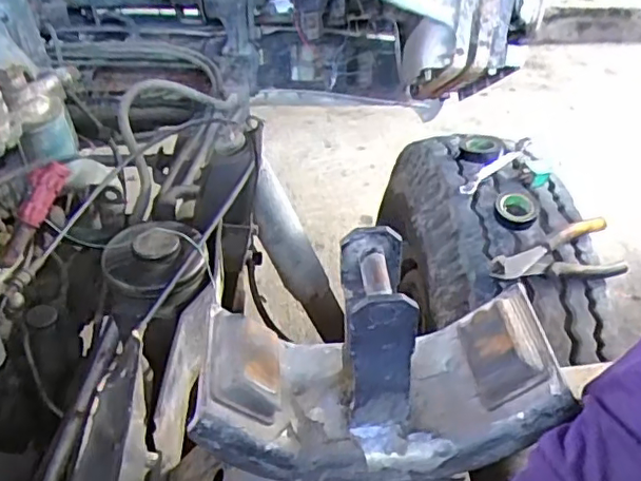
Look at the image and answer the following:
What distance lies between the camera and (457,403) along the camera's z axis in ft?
1.251

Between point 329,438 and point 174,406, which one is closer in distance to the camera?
point 329,438

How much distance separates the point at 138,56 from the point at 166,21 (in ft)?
0.295

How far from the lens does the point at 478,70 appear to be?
3.499 ft

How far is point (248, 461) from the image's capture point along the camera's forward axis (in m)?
0.354

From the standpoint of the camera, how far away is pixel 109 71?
4.082 ft

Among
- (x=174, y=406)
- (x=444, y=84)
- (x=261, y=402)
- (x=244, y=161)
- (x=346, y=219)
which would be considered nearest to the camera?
(x=261, y=402)

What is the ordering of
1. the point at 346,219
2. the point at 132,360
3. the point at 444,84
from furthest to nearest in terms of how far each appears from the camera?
1. the point at 346,219
2. the point at 444,84
3. the point at 132,360

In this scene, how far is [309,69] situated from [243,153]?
0.833 meters

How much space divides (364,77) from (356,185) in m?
0.461

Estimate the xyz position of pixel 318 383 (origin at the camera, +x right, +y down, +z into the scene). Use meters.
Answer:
(-0.001, 0.095, 0.405)

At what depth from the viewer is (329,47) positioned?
1.448 m

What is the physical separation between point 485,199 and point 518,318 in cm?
37.9

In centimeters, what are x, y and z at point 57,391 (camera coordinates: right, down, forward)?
(-34.5, 19.9, 80.4)

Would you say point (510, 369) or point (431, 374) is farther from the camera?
point (431, 374)

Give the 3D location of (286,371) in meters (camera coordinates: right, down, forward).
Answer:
(-0.023, 0.086, 0.403)

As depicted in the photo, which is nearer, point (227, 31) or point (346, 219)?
point (227, 31)

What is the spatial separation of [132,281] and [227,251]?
0.147m

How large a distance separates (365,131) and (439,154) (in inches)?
41.61

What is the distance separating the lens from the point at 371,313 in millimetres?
317

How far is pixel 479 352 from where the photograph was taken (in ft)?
1.231

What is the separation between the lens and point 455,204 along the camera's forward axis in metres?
0.745

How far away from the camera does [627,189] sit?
208.0cm
